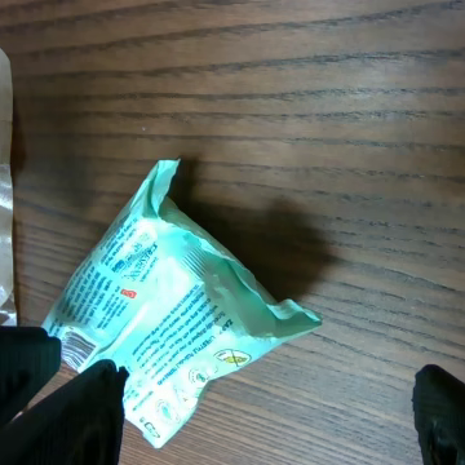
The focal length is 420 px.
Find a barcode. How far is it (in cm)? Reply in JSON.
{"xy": [76, 346], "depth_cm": 18.2}
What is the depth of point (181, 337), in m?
0.143
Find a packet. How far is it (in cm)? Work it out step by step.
Pixel: (165, 309)
Edge pixels: (101, 239), (224, 375)
Apparent size = sqrt((224 - 101)**2 + (375 - 239)**2) = 183 px
Physical size ~ 6.3 cm
Distance from the camera = focal length * physical size / apparent size = 420 * 6.3 / 183 = 14.5 cm
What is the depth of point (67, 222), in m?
0.180
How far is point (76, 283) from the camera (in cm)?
15.6
